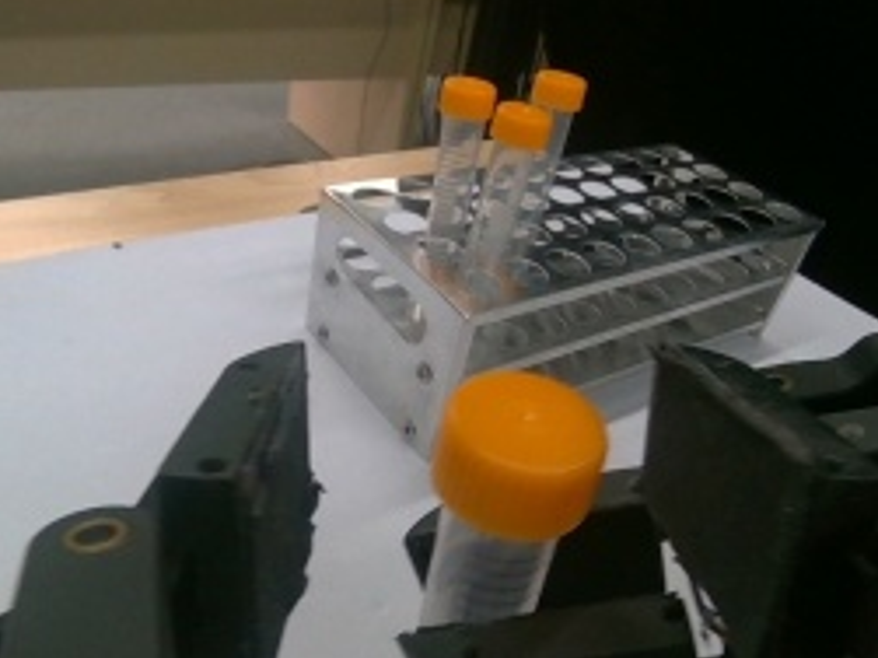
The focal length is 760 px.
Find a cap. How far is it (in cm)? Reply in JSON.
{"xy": [522, 435], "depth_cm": 9.3}
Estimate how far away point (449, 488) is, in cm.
9.4
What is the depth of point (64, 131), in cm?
206.0
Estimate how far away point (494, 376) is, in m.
0.102
